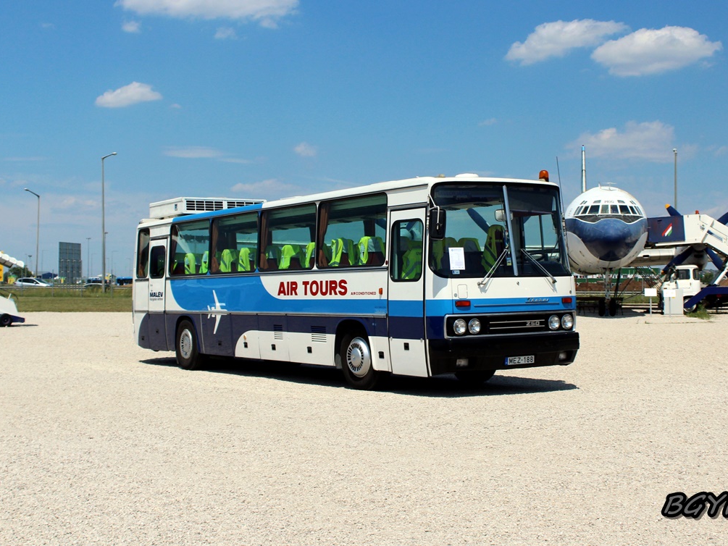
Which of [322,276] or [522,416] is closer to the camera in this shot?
[522,416]

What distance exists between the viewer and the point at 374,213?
1273 centimetres

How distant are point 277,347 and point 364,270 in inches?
104

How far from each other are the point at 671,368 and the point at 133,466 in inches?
410

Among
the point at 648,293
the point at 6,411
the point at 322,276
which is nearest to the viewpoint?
the point at 6,411

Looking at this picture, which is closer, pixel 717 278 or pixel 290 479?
pixel 290 479

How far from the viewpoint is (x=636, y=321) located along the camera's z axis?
31.1m

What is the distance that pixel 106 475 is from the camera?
7157 mm

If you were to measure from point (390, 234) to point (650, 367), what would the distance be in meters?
5.81

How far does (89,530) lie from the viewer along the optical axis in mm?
5536

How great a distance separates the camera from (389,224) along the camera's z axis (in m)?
12.3

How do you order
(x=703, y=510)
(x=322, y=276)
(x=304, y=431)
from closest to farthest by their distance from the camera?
(x=703, y=510)
(x=304, y=431)
(x=322, y=276)

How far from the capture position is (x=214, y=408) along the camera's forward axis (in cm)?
1096

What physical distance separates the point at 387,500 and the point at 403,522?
567 millimetres

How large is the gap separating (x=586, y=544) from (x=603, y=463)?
7.54 ft

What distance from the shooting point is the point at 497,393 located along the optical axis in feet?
39.8

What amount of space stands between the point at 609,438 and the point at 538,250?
437 cm

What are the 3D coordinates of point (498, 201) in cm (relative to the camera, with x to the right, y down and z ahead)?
(179, -95, 1210)

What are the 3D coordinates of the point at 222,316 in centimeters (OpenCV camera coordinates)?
(-250, 77, 1604)

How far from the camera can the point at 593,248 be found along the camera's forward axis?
32669 millimetres

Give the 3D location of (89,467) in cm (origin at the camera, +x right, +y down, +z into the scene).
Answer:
(-225, 160, 748)

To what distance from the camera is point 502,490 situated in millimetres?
6412

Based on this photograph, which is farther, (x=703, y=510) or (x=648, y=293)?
(x=648, y=293)
